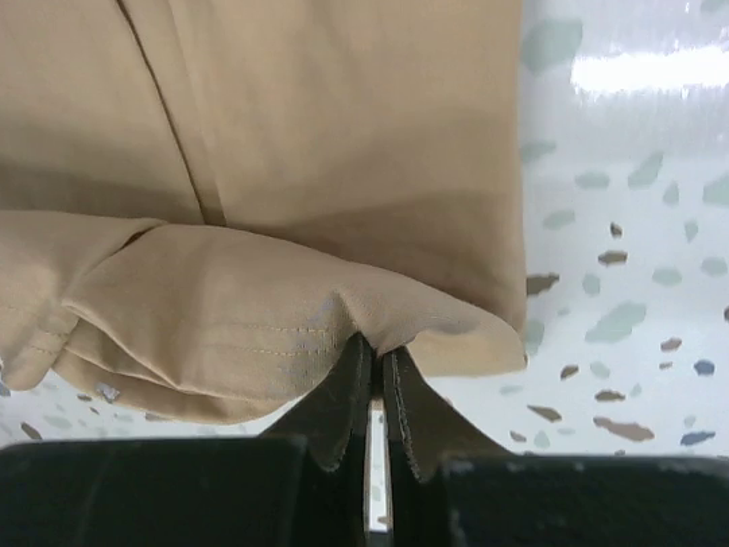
[request] i need the depth for the spot at (104, 101)
Report lengths in millimeters. No need to be exact. Number only.
[reply] 196
[request] Which is further off, the spot at (656, 399) or the spot at (280, 173)?
[reply] spot at (656, 399)
[request] please estimate depth for the spot at (411, 58)
Report lengths in millimeters. No need to be exact. Number only.
[reply] 165
[request] distance the spot at (411, 58) and the spot at (280, 173)
Report lengths in millimeters. No need to be exact. Number only.
[reply] 63
[request] Give the 3D distance separating the spot at (656, 399) and the spot at (76, 474). Report lengths in millimeters. No need to be exact. Number only.
[reply] 261
